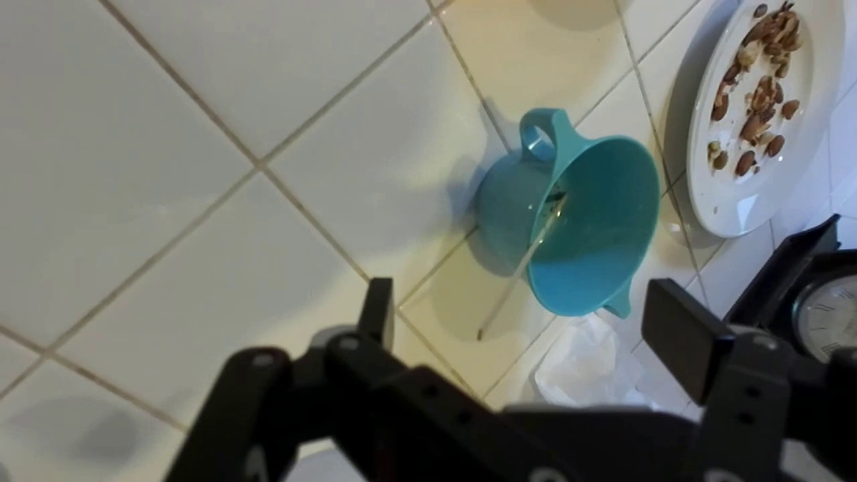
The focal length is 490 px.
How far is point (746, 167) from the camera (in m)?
0.407
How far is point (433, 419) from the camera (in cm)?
8.4
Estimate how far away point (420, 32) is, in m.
0.235
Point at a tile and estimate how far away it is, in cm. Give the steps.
Location: (394, 148)
Opposite edges: (331, 235), (477, 104)
Apparent span = sqrt((477 - 331)^2 + (235 - 104)^2) = 196 px
Physical span: about 10.5 cm
Depth = focal length * physical span / apparent span = 490 * 10.5 / 196 = 26.2 cm
